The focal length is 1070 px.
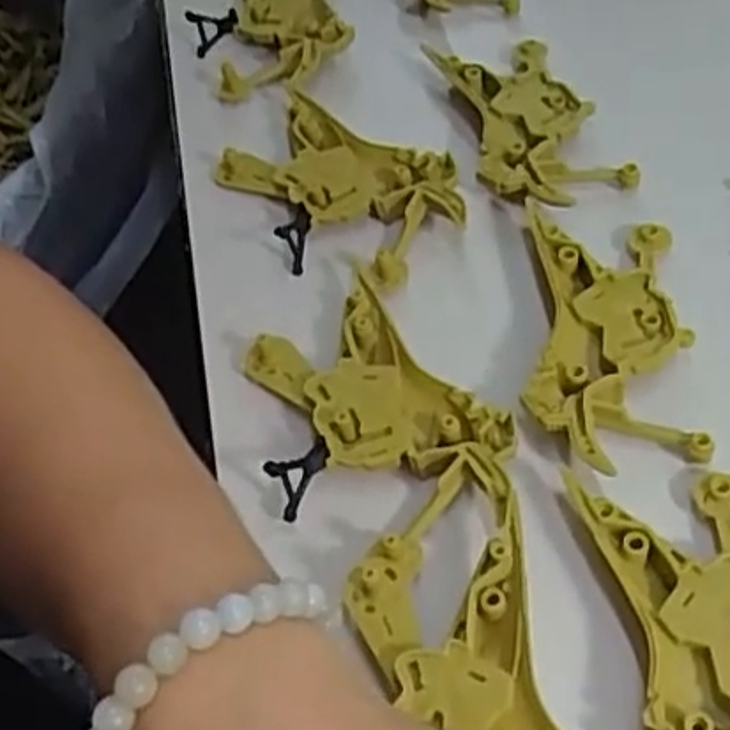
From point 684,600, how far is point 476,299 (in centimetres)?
12.0

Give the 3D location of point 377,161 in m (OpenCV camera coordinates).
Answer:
(0.004, -0.073, 0.380)

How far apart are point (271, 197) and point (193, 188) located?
1.37 inches

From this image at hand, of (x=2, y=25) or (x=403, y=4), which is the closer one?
(x=403, y=4)

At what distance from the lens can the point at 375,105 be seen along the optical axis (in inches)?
17.38

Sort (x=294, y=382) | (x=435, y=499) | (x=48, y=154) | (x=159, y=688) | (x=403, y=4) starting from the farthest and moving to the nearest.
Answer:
1. (x=48, y=154)
2. (x=403, y=4)
3. (x=294, y=382)
4. (x=435, y=499)
5. (x=159, y=688)

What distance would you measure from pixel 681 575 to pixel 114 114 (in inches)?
19.09

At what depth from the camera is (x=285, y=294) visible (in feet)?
1.187

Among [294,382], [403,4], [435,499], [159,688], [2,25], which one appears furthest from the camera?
[2,25]

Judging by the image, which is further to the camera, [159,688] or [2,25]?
[2,25]

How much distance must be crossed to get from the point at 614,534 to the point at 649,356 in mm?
60

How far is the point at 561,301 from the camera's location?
32.4 cm

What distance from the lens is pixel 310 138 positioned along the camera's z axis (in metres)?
0.398

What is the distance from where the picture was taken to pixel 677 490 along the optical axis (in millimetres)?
291

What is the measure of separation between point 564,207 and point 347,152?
84 mm

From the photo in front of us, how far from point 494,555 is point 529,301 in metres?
0.096

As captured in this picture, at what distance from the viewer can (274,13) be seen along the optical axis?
1.476ft

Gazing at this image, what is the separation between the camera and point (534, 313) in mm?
329

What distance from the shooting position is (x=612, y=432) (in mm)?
299

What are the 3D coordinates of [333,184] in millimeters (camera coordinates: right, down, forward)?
(-11, -64, 376)

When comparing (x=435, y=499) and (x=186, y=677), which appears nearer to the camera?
(x=186, y=677)

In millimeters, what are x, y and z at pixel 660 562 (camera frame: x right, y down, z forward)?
(75, 51, 269)

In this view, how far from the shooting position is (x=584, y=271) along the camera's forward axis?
1.087 ft
